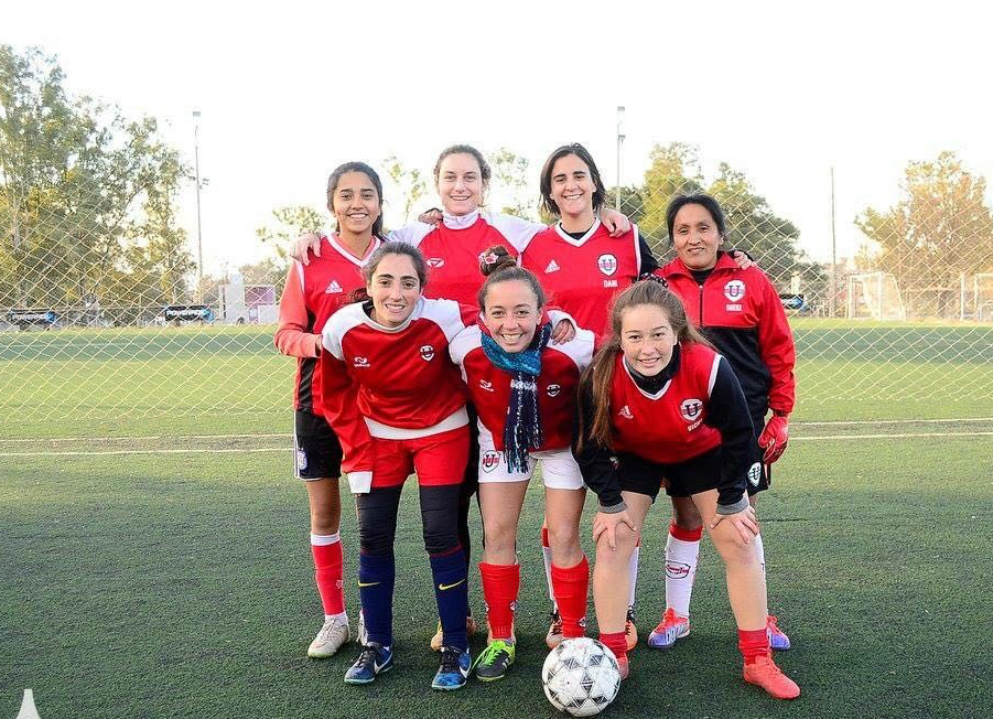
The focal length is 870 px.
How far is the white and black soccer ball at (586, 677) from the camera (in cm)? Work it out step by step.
Edges: (541, 676), (621, 676)
Actual size ≈ 22.7 cm
Apparent size = 621 − 541 = 80 px
Distance from the camera = focal length × actual size / apparent size = 870 × 22.7 / 80 = 246.9 cm
